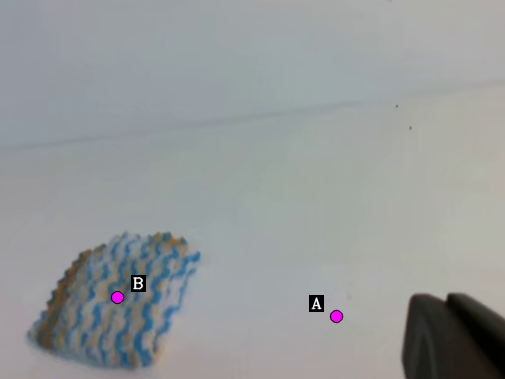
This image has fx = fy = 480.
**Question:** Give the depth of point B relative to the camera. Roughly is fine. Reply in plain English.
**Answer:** That's 325 mm.

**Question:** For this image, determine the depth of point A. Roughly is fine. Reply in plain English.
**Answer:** The depth is 321 mm.

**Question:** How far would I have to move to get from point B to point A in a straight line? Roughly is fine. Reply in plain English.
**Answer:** About 147 mm, straight-line.

